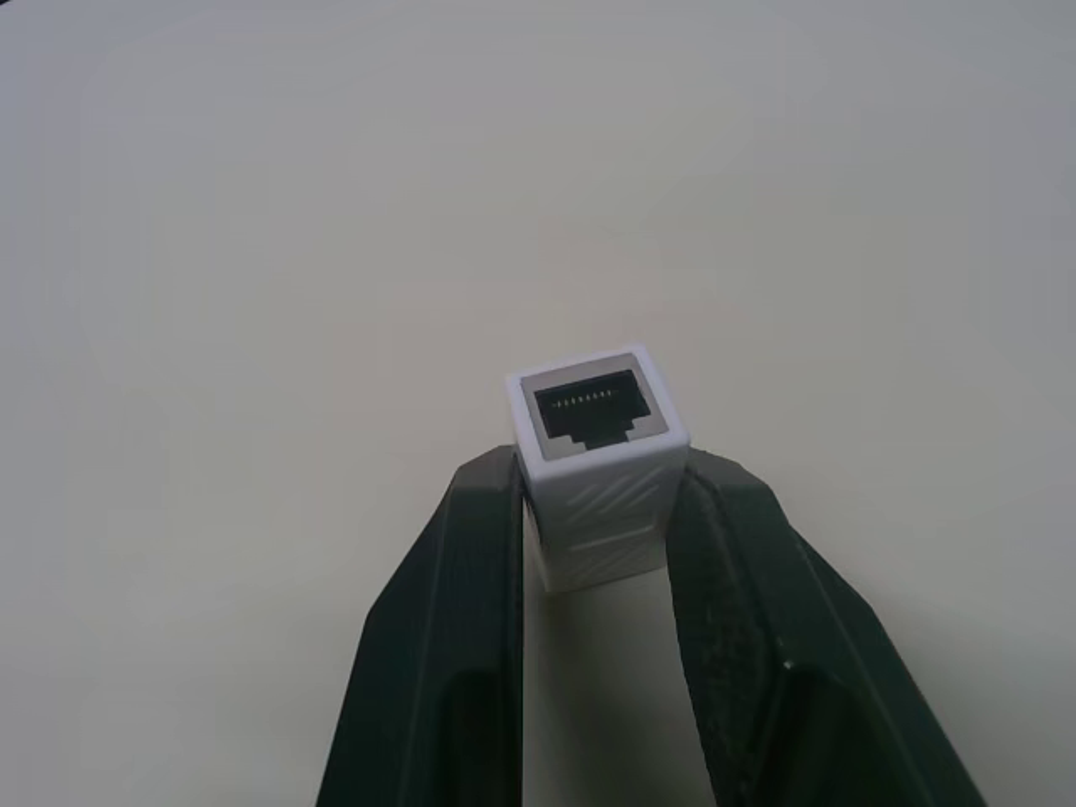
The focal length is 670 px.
**width of the white coupler? [mm]**
21 mm

**Report the depth value at the white coupler.
A. 84 mm B. 56 mm C. 126 mm D. 37 mm**
A

